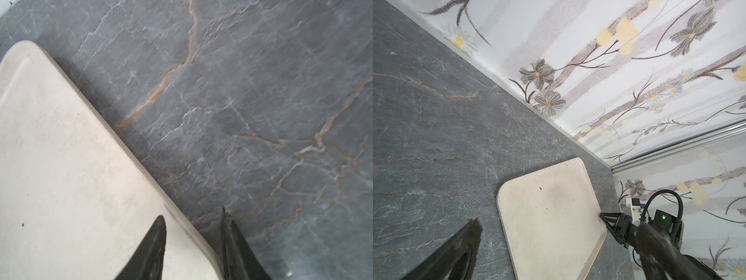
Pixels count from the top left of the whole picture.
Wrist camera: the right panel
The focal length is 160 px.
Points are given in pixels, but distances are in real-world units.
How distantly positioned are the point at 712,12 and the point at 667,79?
0.555ft

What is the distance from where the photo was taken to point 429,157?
9.45 inches

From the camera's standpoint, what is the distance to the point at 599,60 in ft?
1.44

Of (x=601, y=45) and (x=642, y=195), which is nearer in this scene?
(x=601, y=45)

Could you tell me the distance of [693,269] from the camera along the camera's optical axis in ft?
0.20

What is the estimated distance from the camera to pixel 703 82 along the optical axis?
51.4 centimetres

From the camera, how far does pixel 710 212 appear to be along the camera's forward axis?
2.050ft

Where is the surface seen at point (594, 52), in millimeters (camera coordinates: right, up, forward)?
(94, 220, 420)

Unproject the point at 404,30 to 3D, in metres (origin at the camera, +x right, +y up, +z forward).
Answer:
(-0.282, 0.186, 0.278)

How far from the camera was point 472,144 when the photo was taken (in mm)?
300

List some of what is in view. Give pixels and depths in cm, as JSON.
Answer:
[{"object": "tray", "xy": [551, 218], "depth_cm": 39.0}]

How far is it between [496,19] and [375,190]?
357 millimetres

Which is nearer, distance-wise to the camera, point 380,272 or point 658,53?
point 380,272

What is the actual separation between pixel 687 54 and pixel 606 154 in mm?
512

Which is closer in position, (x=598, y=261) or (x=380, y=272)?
(x=380, y=272)

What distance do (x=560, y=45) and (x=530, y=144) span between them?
25.5 centimetres

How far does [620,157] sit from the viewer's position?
2.849 feet

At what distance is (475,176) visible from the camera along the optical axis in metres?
0.28
